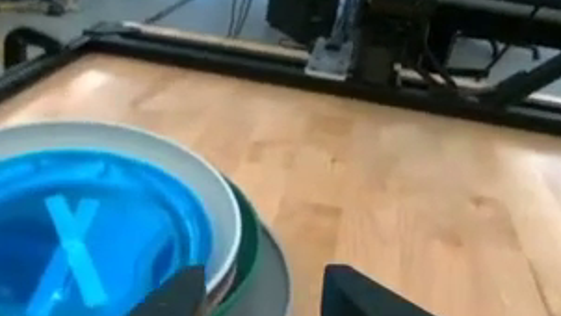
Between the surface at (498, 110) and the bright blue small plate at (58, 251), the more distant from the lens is the surface at (498, 110).
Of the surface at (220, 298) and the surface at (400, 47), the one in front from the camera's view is the surface at (220, 298).
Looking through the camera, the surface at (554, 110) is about 782 mm away.
